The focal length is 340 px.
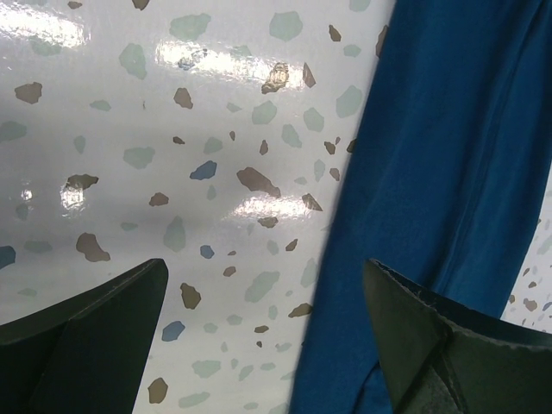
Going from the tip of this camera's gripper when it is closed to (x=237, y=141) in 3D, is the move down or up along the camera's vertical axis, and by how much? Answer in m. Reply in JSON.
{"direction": "up", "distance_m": 0.063}

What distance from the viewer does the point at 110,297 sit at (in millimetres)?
98

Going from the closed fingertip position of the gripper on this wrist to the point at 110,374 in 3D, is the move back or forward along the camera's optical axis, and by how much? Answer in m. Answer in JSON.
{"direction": "back", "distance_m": 0.050}

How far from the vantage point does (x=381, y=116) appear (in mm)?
209

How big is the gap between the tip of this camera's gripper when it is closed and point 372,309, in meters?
0.049

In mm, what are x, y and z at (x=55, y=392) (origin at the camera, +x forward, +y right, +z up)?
(74, -50, -41)

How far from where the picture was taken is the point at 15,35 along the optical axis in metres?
0.141

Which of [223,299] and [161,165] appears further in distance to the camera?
[223,299]

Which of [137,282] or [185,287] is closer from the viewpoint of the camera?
[137,282]

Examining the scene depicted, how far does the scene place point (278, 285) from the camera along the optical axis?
0.751ft

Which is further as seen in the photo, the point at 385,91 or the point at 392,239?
the point at 392,239

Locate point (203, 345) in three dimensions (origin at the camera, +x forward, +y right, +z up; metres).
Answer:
(0.221, -0.052, -0.090)

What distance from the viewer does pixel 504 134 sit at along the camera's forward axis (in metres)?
0.246

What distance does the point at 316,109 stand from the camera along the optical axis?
0.660ft

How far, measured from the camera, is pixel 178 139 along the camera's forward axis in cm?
17.7

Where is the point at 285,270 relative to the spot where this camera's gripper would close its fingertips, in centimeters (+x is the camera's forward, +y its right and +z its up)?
(8.0, 1.1, -1.7)

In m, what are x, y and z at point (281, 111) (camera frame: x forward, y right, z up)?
(0.194, 0.000, 0.057)

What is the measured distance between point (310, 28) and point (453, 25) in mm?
97

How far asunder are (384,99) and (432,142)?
0.167 feet

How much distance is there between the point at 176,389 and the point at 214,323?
0.175 ft

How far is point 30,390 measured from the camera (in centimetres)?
6.7

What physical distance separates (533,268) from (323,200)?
269 millimetres

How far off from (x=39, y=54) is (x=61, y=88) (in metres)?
0.015

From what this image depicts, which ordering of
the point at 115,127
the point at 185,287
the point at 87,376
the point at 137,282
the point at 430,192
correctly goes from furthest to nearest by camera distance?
1. the point at 430,192
2. the point at 185,287
3. the point at 115,127
4. the point at 137,282
5. the point at 87,376

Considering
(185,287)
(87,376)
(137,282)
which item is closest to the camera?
(87,376)

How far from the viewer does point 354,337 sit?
0.263 m

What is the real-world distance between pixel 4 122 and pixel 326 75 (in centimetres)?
16.3
